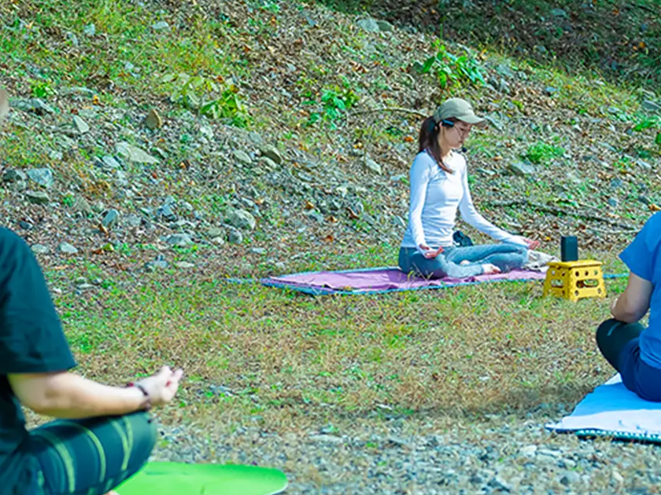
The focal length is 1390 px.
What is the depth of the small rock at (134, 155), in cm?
1124.2
